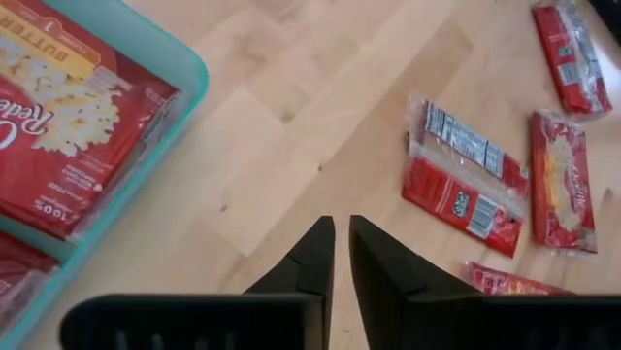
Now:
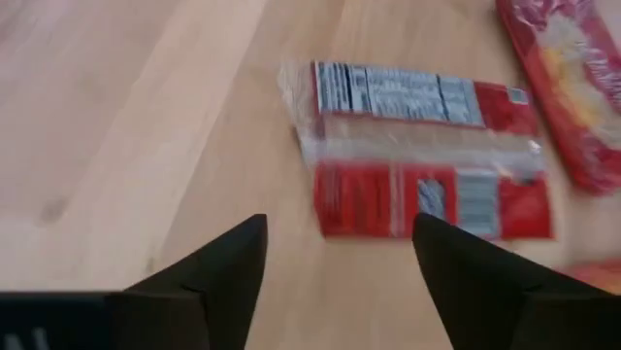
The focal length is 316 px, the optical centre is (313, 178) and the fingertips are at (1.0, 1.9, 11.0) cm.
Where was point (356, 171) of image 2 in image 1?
[432, 170]
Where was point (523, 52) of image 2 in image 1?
[536, 149]
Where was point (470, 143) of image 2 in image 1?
[491, 184]
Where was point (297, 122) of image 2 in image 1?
[411, 131]
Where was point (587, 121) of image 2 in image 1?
[555, 204]
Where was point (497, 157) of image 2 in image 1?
[502, 198]
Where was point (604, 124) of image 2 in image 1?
[562, 211]
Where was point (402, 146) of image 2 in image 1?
[458, 168]
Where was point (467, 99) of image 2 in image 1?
[497, 160]
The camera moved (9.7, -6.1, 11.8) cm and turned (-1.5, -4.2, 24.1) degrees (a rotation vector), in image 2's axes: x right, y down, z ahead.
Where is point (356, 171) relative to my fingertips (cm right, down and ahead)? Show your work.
In image 1: (432, 170)
Lens distortion: small
Corrected for the turn = (432, 170) rotated by (1.5, 4.2, -24.1) degrees = (443, 107)
Disparity in x = 443 - 356 = 87 px
Pixels from centre = 443 - 313 = 130 px
Depth = (focal length × move right - pixels from centre × move ahead) / disparity = (316 × 9.7 - 130 × 11.8) / 87 = (3065.2 - 1534) / 87 = 1531.2 / 87 = 17.6 cm
Right of the camera = (x - centre x) × depth / focal length = (356 - 313) × 17.6 / 316 = 2.4 cm
Down from the camera = (y - centre y) × depth / focal length = (171 - 178) × 17.6 / 316 = -0.4 cm
From the fingertips = (right, down, depth) - fingertips = (2.4, -0.4, 17.6) - (1.0, 1.9, 11.0) = (1.4, -2.3, 6.6) cm
Between the fingers? no
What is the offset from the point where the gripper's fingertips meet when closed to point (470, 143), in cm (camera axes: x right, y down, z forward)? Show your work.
In image 1: (491, 184)
Lens distortion: small
Corrected for the turn = (491, 184) rotated by (1.5, 4.2, -24.1) degrees = (507, 94)
Disparity in y = 94 - 143 = -49 px
Pixels from centre = 94 - 178 = -84 px
Depth = (focal length × move down - pixels from centre × move ahead) / disparity = (316 × (-6.1) - (-84) × 11.8) / (-49) = (-1927.6 - (-991.2)) / (-49) = -936.4 / (-49) = 19.1 cm
Right of the camera = (x - centre x) × depth / focal length = (470 - 313) × 19.1 / 316 = 9.5 cm
Down from the camera = (y - centre y) × depth / focal length = (143 - 178) × 19.1 / 316 = -2.1 cm
From the fingertips = (right, down, depth) - fingertips = (9.5, -2.1, 19.1) - (1.0, 1.9, 11.0) = (8.5, -4.0, 8.1) cm
Between the fingers? no
